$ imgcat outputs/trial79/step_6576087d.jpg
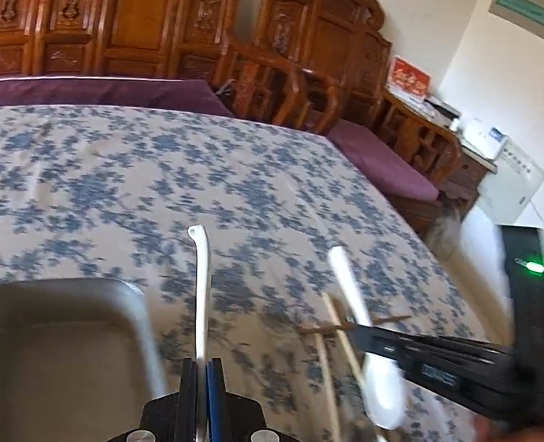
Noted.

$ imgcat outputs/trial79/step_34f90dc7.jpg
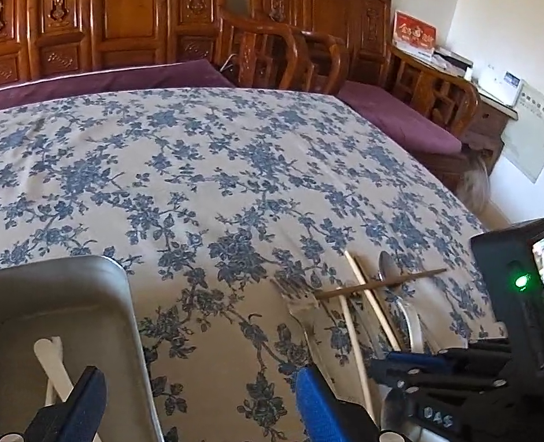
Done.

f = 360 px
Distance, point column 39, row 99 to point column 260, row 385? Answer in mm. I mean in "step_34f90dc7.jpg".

approx 999 mm

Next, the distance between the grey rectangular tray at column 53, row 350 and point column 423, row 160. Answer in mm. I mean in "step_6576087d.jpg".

Roughly 1545 mm.

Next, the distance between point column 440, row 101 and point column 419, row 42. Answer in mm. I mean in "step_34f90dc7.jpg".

Approximately 488 mm.

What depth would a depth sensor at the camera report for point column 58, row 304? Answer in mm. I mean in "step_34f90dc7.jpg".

About 221 mm.

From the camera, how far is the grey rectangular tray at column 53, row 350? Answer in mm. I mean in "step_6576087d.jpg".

222 mm or so.

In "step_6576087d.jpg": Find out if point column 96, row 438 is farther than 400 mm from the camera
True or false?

False.

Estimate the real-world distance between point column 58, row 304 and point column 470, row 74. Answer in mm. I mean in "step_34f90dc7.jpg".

Looks like 2065 mm.

